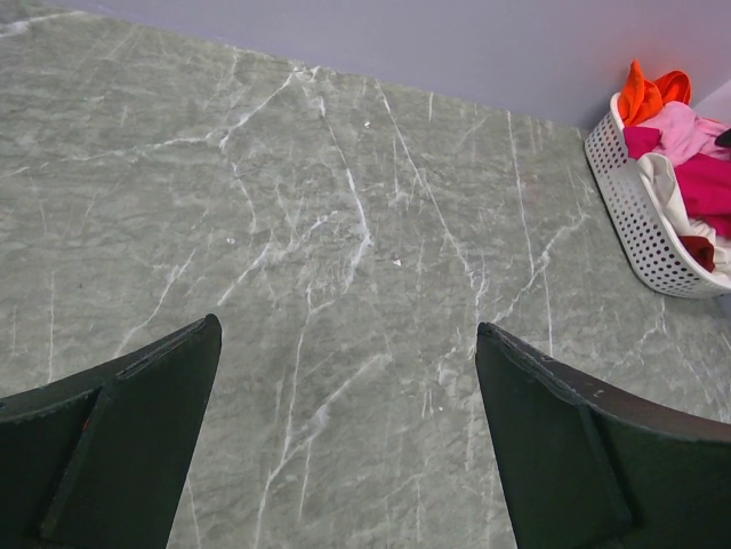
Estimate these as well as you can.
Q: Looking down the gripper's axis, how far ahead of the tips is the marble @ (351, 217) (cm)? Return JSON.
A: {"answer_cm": 28.2}
